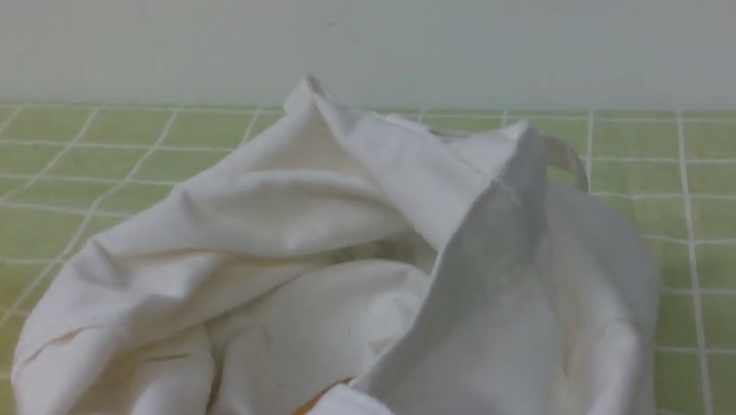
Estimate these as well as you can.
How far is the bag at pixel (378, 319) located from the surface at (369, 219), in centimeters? 3.8 cm
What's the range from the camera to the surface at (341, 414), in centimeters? 22.6 cm
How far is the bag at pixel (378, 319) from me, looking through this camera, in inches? 15.1 in
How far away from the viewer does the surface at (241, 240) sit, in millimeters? 384 mm
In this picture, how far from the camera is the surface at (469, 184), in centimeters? 30.2 cm
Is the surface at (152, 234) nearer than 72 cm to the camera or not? Yes
